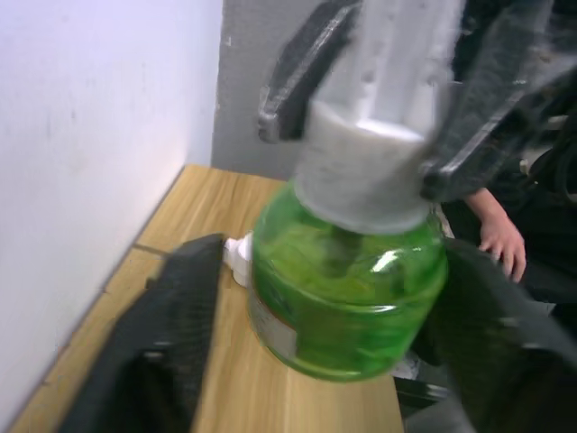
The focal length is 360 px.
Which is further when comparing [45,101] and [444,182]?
[45,101]

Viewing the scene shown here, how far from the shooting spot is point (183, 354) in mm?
62

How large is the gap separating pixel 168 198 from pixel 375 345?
49.8cm

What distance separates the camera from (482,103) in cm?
6.1

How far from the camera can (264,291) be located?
0.256ft

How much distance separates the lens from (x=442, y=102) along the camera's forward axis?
0.198 feet

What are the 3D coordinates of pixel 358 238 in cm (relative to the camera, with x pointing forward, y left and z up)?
(6.4, -1.3, -0.4)

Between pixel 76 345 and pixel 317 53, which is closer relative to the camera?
pixel 317 53

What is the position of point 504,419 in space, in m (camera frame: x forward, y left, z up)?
(0.064, -0.040, -0.037)

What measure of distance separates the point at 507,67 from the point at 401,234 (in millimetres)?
35

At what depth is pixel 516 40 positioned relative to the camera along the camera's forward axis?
65 millimetres

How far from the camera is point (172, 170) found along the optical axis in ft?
1.88

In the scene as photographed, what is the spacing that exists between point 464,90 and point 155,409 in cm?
7.8

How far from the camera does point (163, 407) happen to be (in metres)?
0.06

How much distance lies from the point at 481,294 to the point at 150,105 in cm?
44.3

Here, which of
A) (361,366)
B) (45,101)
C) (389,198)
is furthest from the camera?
(45,101)

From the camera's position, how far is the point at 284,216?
68 millimetres

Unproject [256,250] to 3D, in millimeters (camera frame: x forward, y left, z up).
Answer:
(74, 6, -7)

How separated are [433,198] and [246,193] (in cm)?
52.2

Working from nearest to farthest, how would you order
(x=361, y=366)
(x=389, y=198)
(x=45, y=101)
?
(x=389, y=198) → (x=361, y=366) → (x=45, y=101)

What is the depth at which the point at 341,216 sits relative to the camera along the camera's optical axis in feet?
0.20

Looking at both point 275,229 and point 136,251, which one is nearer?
point 275,229
